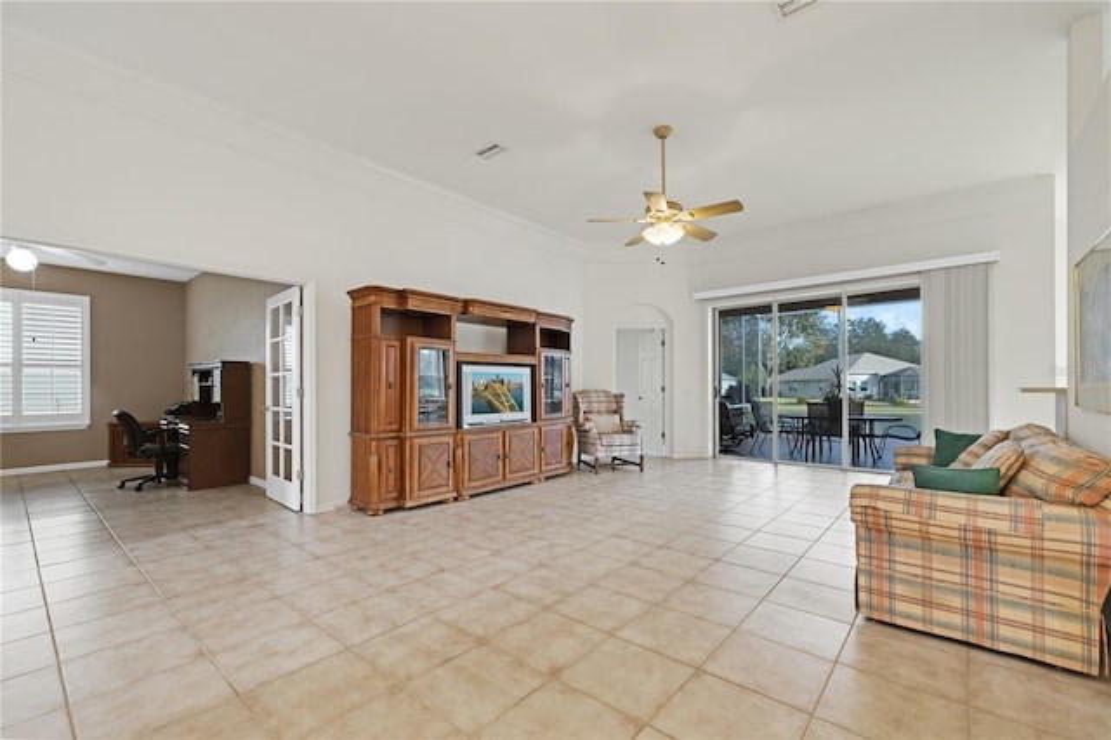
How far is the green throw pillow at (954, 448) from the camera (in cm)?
378.6
